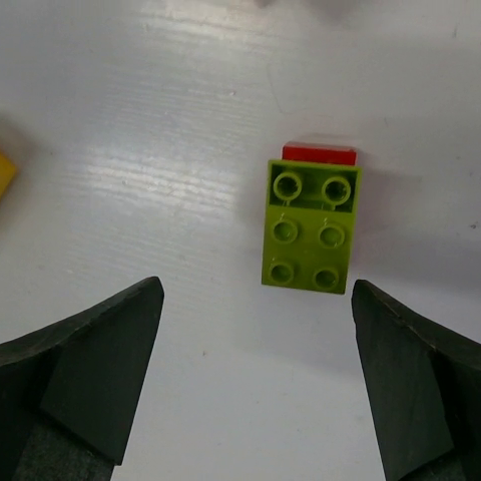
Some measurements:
Say whether the arm needs to shift left or right to align with the lime green lego at 312,197.
The answer is right.
How much further along its pointing direction must the tool tip go to reach the level of the red lego at 300,152?
Approx. 53 millimetres.
Can you confirm the jaws are lined up with the red lego at 300,152 to within 50 millimetres? Reply YES or NO.
YES
How much more must the gripper move forward for its fingers to be level with the lime green lego at 312,197?
22 millimetres more.
